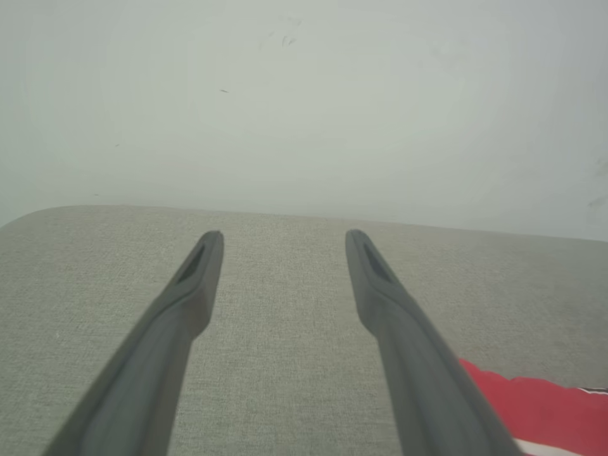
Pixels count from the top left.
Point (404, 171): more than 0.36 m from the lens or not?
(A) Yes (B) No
A
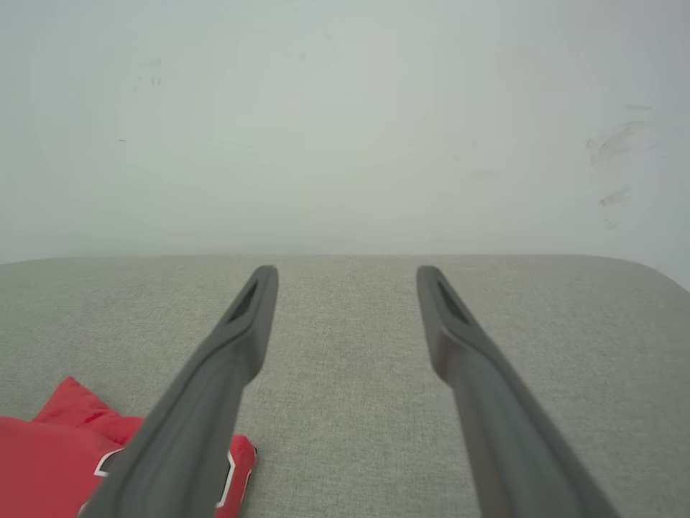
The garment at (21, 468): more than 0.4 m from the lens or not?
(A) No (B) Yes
A
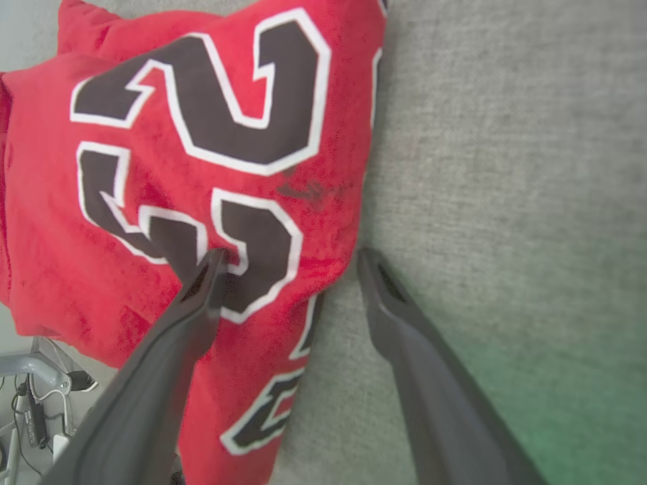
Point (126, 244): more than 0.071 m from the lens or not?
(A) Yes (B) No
A
